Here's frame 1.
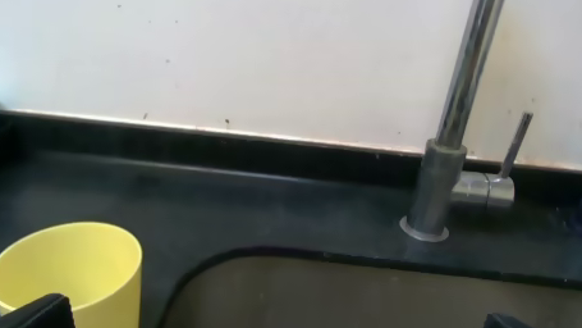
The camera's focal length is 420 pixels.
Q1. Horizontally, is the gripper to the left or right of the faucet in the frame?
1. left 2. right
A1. 1.

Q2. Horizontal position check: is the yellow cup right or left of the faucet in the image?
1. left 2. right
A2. 1.

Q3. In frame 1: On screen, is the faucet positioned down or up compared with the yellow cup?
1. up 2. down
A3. 1.

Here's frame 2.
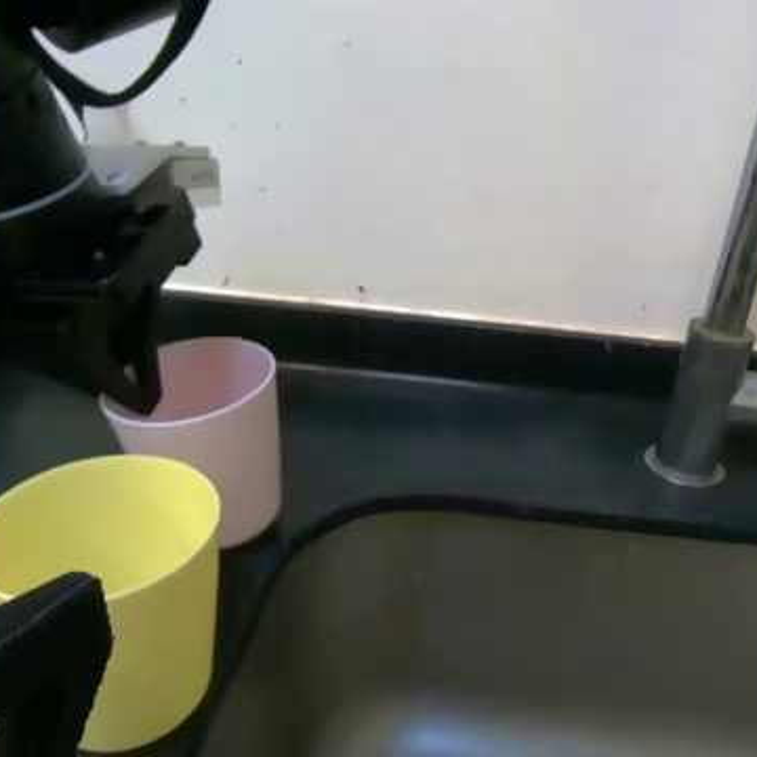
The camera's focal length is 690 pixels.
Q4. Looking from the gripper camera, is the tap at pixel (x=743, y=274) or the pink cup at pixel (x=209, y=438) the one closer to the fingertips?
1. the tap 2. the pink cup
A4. 2.

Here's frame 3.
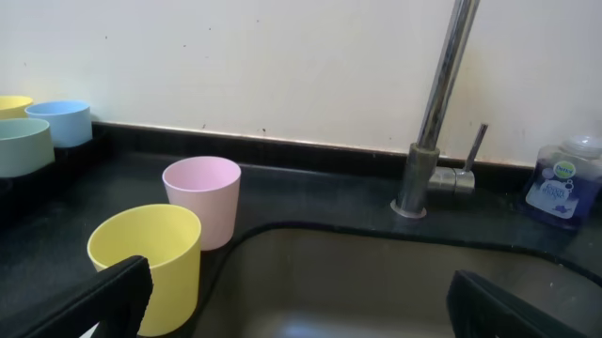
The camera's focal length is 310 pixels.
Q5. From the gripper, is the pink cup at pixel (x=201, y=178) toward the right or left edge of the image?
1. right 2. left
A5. 2.

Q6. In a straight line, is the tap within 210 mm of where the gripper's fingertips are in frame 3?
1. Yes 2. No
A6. 2.

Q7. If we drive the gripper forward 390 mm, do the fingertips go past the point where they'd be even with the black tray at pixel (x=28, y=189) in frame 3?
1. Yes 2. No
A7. 1.

